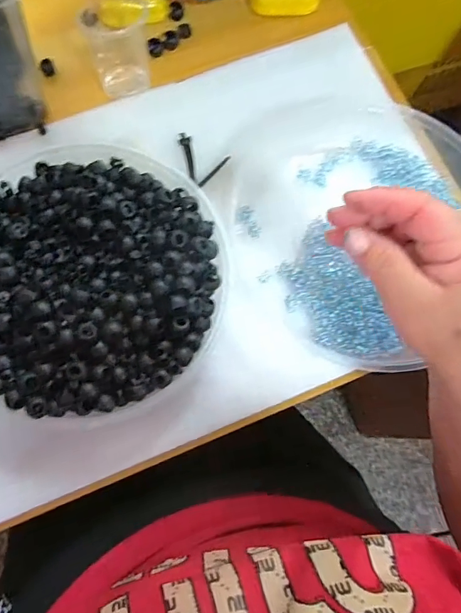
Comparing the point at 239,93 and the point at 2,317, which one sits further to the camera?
the point at 239,93

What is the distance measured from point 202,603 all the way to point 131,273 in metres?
0.214

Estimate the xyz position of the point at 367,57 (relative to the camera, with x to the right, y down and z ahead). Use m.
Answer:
(0.134, -0.250, 0.451)

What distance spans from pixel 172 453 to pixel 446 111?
98.7 cm

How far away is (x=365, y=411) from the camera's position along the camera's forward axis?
0.898m

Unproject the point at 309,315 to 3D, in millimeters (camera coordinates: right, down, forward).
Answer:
(64, 8, 367)

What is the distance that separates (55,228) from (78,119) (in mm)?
147

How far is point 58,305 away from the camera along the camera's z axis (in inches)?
11.82

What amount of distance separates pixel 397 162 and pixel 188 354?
0.268m

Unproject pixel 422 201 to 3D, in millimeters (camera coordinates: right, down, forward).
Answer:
(97, -54, 233)

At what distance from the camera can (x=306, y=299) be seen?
14.64 inches

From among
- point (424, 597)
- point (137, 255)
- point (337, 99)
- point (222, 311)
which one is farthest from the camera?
point (337, 99)

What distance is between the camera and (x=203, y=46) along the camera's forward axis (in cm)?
52.6

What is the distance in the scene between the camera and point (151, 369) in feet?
1.016

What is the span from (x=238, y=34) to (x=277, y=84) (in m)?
0.136

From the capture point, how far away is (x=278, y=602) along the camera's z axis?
0.730 ft

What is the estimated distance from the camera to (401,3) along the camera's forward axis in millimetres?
758

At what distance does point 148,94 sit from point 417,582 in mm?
444

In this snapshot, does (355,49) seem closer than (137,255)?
No

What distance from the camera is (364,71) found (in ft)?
1.464

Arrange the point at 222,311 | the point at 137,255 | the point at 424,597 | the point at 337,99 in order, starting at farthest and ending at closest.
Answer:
the point at 337,99 > the point at 222,311 > the point at 137,255 > the point at 424,597

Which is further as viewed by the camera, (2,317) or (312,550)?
(2,317)

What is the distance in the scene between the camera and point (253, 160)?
1.342 feet
